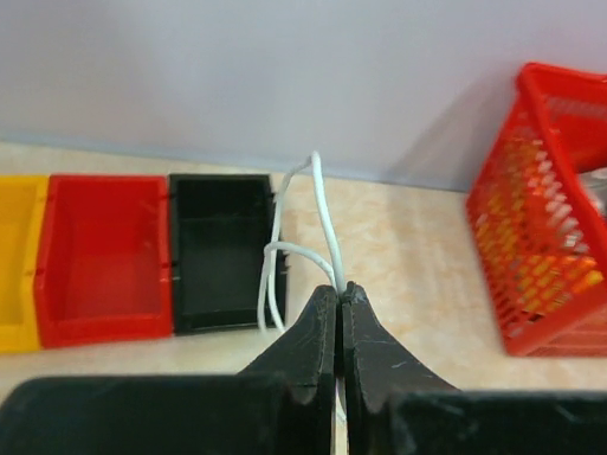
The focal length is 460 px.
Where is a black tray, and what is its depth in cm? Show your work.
Pixel: (220, 213)
Opposite edges: (221, 175), (221, 327)
Apparent span = 327 − 175 = 152 px
Physical span ≈ 17.9 cm
Depth = focal length × physical span / apparent span = 460 × 17.9 / 152 = 54.2 cm
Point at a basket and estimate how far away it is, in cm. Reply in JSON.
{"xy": [562, 302], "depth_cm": 48.3}
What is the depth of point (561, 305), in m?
0.484
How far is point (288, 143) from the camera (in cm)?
66.6
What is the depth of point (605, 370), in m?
0.620
